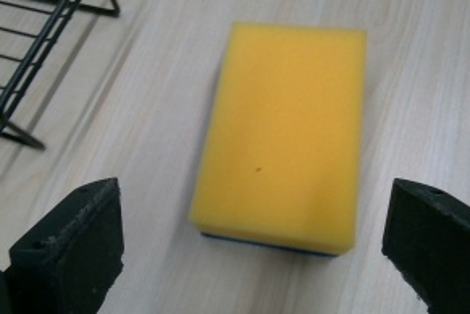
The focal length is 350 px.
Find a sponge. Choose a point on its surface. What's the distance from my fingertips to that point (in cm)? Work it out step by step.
Where the fingertips would meet: at (252, 200), depth ≈ 11.4 cm
Sponge: at (283, 128), depth ≈ 15.9 cm
Forward = object depth - fingertip depth = 15.9 - 11.4 = 4.5 cm
Right of the fingertips ≈ 1.8 cm
Down from the fingertips ≈ -2.9 cm
Straight-line distance = √(forward² + right² + down²) = √(4.5² + 1.8² + (-2.9)²) = 5.6 cm
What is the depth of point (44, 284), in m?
0.064
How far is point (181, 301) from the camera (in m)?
0.170
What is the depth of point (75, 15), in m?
0.245
